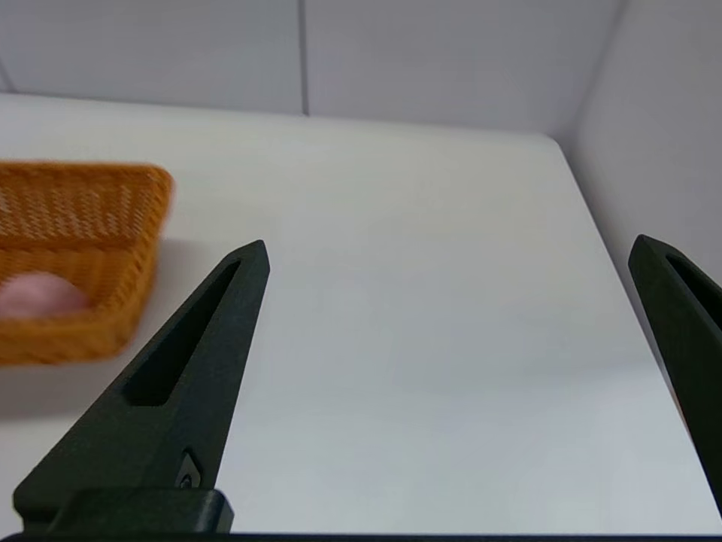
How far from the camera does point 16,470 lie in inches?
13.36

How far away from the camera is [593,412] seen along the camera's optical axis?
1.244 feet

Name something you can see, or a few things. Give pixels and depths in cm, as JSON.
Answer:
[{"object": "peach", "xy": [35, 295], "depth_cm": 39.4}, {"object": "basket", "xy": [42, 255], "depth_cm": 47.6}]

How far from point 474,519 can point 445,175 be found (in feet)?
1.343

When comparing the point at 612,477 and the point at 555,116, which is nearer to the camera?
the point at 612,477

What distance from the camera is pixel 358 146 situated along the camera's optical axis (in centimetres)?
64.7

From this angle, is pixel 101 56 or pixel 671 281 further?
pixel 101 56

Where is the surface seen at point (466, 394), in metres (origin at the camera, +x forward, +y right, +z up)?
(0.389, 0.087, -0.100)

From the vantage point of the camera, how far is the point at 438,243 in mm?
518

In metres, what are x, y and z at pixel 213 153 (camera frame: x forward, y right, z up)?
(0.617, -0.180, 0.144)

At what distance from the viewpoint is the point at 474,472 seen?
1.124 feet

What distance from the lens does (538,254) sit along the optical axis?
0.513m

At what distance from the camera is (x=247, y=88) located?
670mm

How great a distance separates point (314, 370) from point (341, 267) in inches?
4.77

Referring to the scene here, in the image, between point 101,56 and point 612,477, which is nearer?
point 612,477

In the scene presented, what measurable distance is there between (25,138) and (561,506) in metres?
0.699

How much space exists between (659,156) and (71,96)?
0.745 metres

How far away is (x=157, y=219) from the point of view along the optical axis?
1.363 feet
